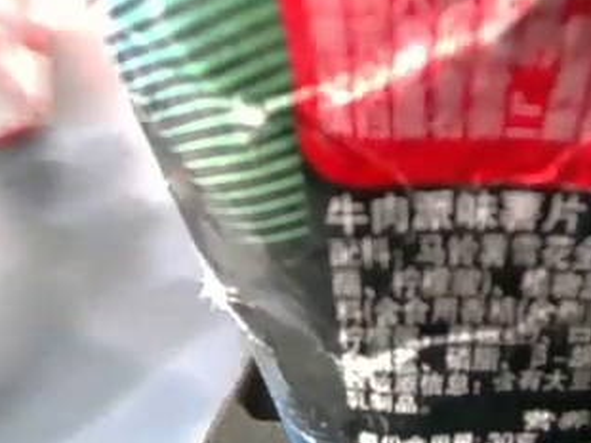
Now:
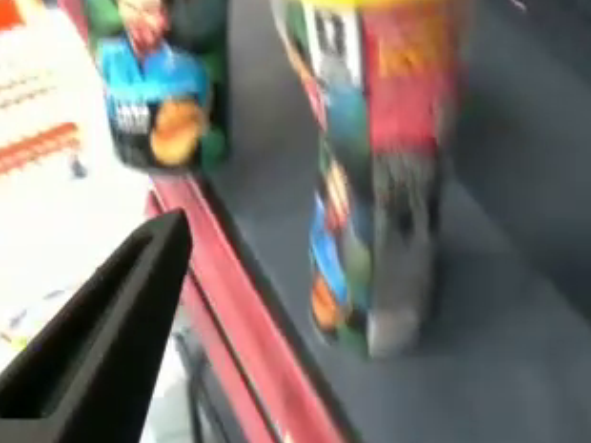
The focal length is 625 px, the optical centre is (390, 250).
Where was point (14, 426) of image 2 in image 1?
on the gripper
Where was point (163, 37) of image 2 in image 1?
out of view
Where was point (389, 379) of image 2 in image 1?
out of view
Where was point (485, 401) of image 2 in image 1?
out of view
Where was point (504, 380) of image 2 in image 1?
out of view
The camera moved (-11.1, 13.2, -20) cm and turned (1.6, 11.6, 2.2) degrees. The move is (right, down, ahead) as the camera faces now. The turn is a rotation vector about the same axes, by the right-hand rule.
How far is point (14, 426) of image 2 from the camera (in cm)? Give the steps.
Match in image 1: it moves with the camera, so can't triangulate
Estimated depth ≈ 7.4 cm
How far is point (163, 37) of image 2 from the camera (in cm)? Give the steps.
Match in image 1: out of view, so can't triangulate
Estimated depth ≈ 30.1 cm
